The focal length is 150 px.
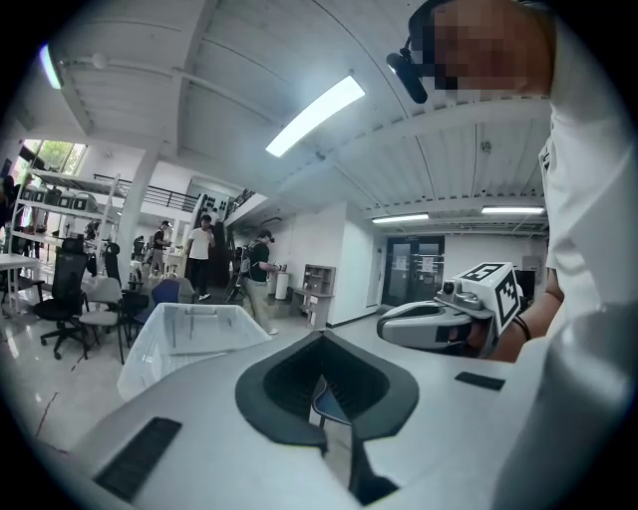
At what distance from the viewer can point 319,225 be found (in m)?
3.650

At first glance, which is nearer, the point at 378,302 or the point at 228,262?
the point at 378,302

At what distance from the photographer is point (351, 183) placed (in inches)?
101.76

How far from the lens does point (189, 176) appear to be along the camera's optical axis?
6.002m

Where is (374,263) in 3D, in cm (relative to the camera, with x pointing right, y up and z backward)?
(159.9, -23.6, -415.8)

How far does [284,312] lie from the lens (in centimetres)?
334.2

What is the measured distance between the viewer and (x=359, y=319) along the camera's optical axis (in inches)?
143.17

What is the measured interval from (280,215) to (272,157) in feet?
8.817

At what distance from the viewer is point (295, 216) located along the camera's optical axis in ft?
14.499

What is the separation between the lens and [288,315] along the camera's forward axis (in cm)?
339.9

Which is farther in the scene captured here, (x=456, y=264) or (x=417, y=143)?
(x=456, y=264)

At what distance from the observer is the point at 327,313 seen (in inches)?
118.22

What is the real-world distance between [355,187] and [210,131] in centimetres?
256.6

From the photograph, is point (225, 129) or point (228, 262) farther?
point (228, 262)

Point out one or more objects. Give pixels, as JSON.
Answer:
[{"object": "container", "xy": [184, 335]}]

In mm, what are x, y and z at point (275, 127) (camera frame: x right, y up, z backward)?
(-535, 1605, -1502)

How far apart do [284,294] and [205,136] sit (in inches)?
144.91

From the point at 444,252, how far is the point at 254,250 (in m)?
4.674
